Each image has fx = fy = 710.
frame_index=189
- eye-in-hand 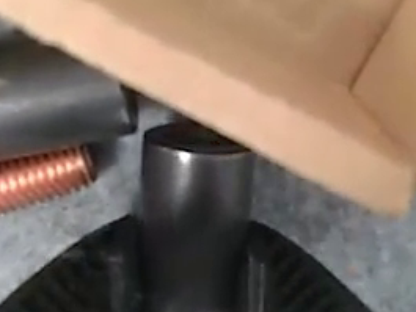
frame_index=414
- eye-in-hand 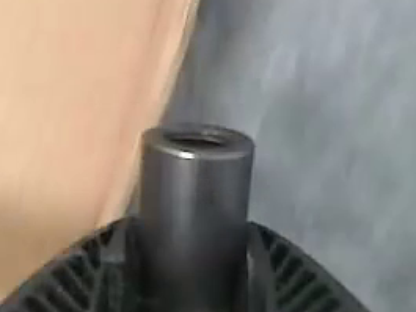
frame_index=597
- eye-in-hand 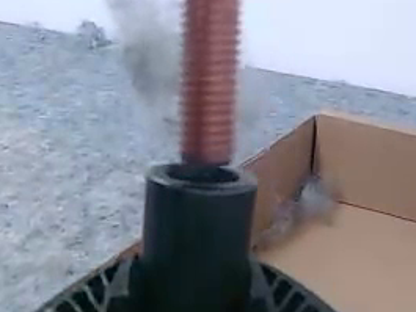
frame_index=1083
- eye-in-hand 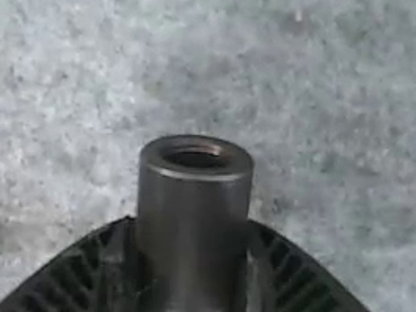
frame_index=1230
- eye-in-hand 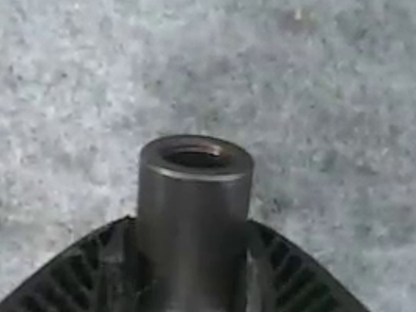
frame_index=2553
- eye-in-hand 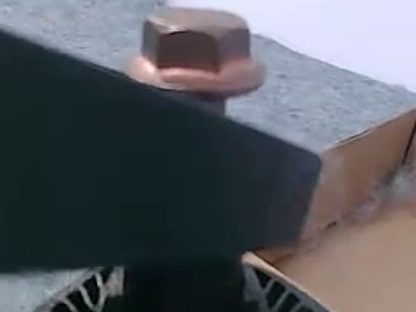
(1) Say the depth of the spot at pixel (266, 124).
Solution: Roughly 38.3 cm.
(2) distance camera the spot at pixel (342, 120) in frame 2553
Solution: Approximately 40.3 cm.
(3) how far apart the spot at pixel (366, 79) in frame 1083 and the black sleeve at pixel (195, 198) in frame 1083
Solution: I get 4.2 cm.
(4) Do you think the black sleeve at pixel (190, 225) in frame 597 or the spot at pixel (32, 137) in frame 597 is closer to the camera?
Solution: The black sleeve at pixel (190, 225) in frame 597 is nearer.
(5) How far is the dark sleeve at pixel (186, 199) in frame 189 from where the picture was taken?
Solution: 10.7 cm from the camera.
